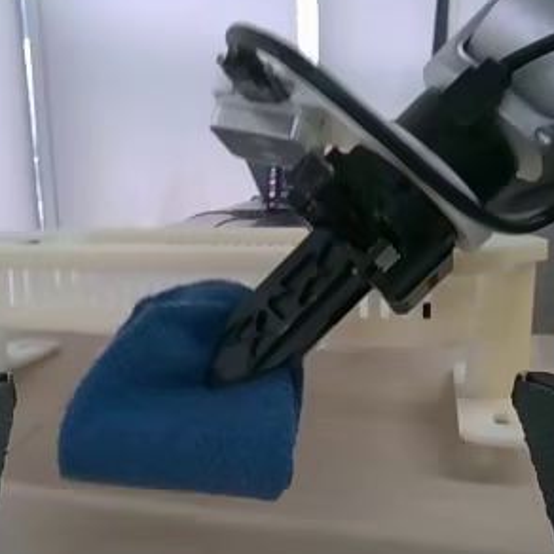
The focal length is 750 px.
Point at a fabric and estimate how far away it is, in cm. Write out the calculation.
Pixel: (147, 422)
Edges: (89, 375), (300, 396)
Span in the image = √((300 − 89)² + (396 − 375)²) = 212 px
Real span ≈ 7.9 cm
Depth = focal length × real span ÷ span in the image = 750 × 7.9 ÷ 212 = 27.9 cm
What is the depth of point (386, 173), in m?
0.25
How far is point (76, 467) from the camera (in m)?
0.27
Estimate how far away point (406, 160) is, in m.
0.23
